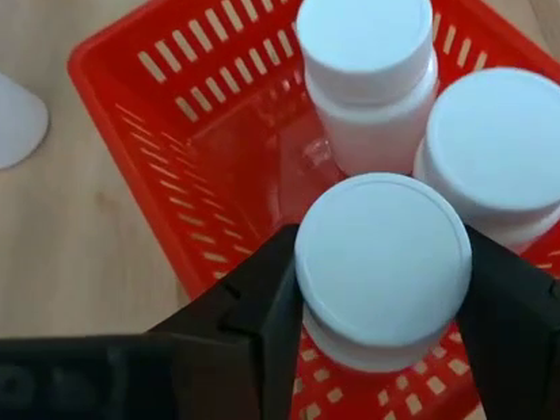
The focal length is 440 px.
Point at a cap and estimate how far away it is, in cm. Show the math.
Location: (365, 14)
Edges: (297, 35), (430, 35)
Apparent size = 430 - 297 = 133 px
True size ≈ 3.4 cm
Depth = focal length × true size / apparent size = 440 × 3.4 / 133 = 11.2 cm
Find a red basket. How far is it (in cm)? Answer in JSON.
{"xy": [187, 72], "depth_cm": 16.6}
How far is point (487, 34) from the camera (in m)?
0.14
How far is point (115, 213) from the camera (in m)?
0.18
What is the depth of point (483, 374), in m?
0.09
